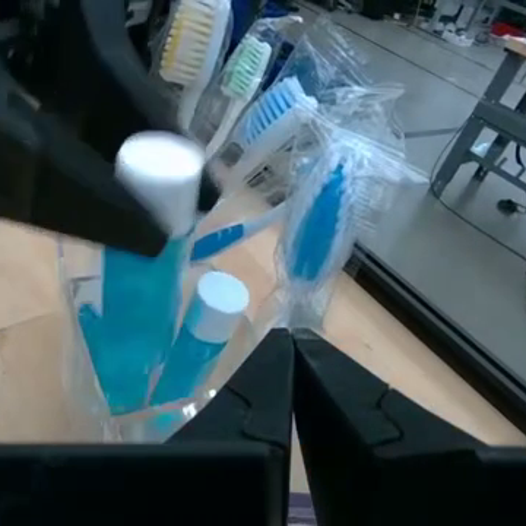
Which way does the white cap seen at (161, 159) travel if it's shoved outward, away from the photo's middle, left or right?
Answer:
left
Suppose the lens faces south horizontally: is the white cap seen at (161, 159) more to the east or west of the image centre?
Answer:
east
